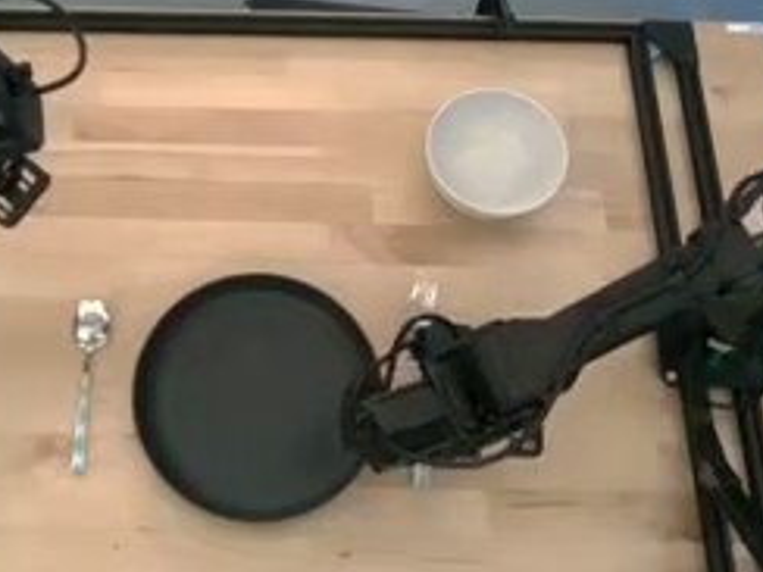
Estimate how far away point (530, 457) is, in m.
0.912
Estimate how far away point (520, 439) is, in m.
0.909
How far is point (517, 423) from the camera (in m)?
0.750
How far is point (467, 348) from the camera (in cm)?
76.6
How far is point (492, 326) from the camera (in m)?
0.771
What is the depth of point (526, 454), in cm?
91.0
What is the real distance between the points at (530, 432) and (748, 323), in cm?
21.7
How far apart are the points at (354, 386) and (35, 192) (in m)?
0.339
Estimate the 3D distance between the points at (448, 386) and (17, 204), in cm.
37.4
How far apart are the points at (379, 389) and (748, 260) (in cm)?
35.9
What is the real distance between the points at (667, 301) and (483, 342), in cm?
13.8
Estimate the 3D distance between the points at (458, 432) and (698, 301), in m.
0.211
